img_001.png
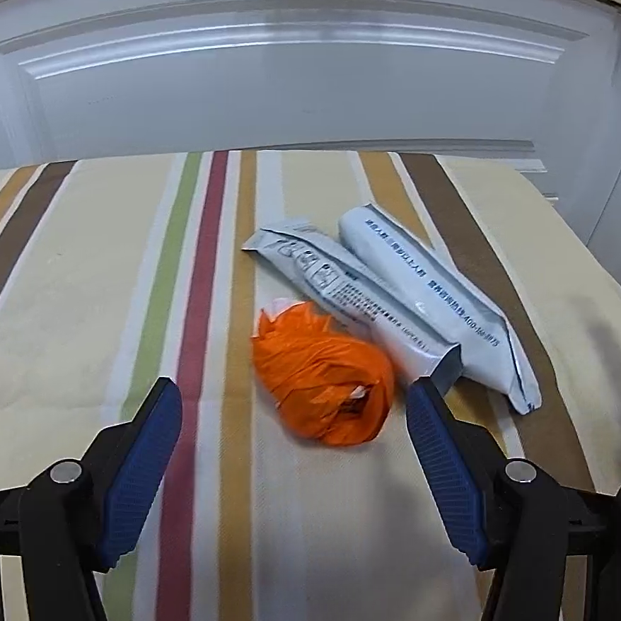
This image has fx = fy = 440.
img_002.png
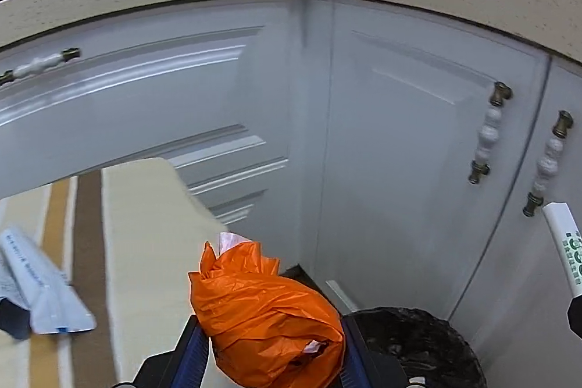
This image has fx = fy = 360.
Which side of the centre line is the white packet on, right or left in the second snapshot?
Left.
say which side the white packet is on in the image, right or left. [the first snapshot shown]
Right.
